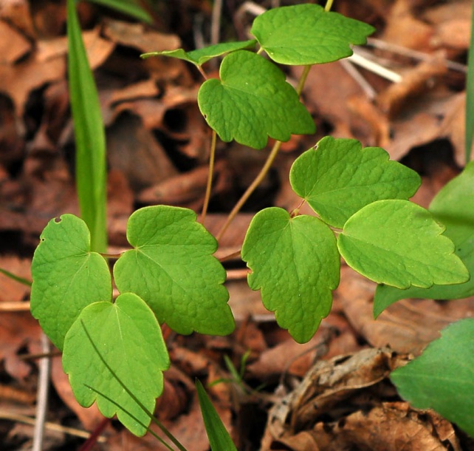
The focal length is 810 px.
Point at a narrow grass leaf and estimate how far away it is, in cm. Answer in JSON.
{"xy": [470, 95], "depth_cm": 17.7}
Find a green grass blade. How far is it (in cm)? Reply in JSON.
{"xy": [213, 423], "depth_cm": 14.3}
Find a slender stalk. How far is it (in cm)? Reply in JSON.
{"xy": [264, 168], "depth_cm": 17.3}
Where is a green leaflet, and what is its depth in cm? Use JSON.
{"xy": [122, 355], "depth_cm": 13.7}
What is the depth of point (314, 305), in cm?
13.9
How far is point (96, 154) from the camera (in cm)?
20.2
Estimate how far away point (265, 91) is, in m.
0.150
